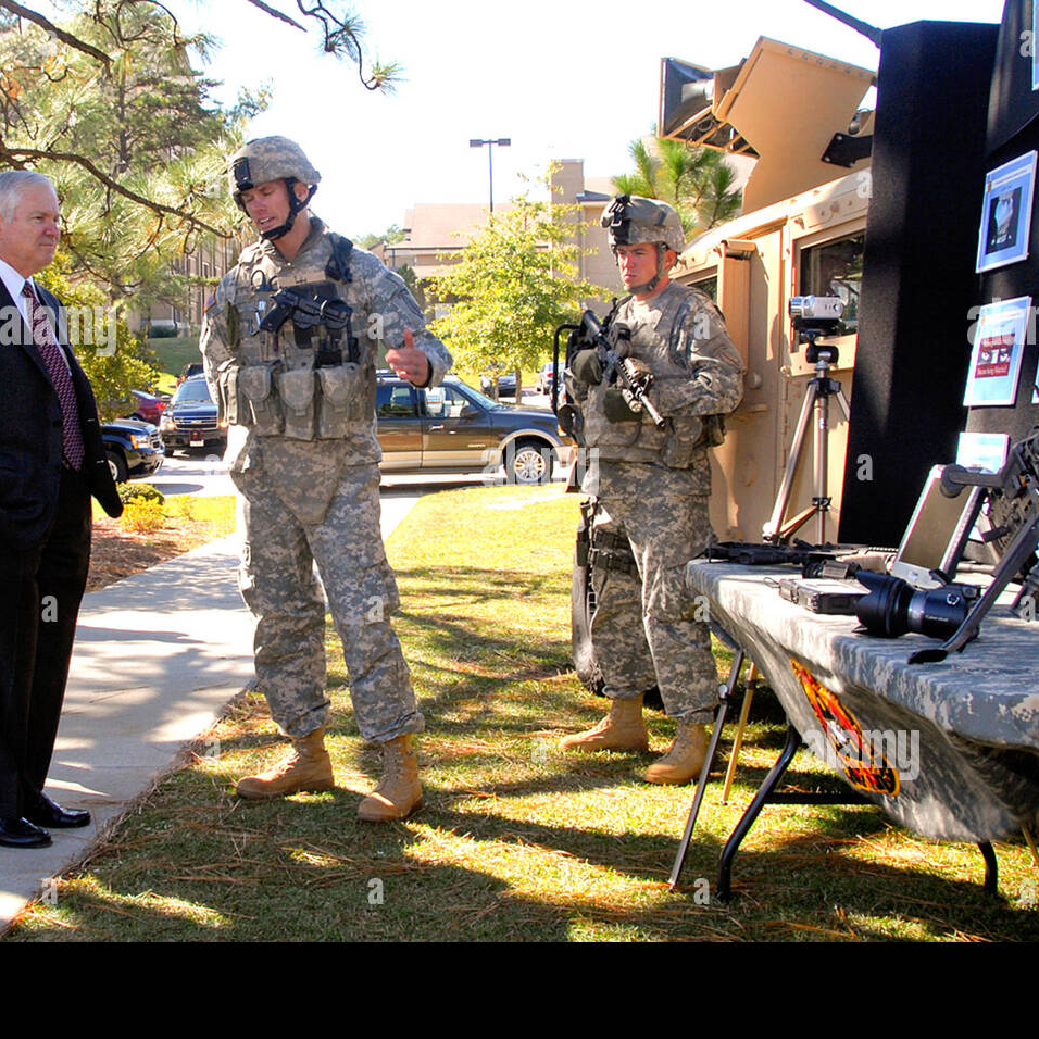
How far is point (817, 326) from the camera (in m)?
4.39
